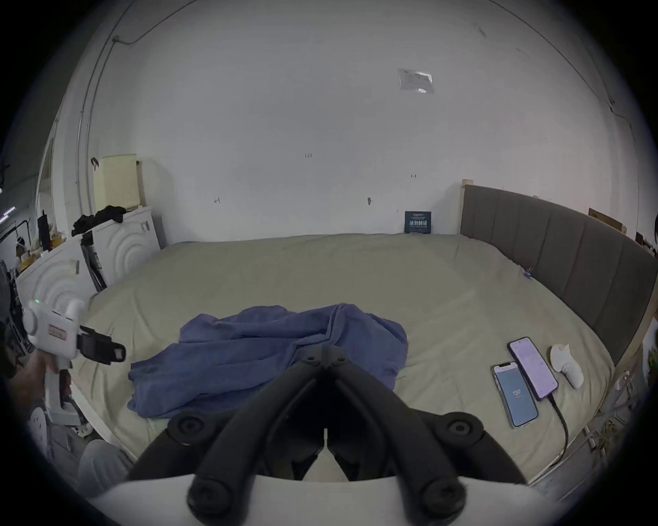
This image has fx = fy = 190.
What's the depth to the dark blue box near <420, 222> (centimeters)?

110.2 centimeters

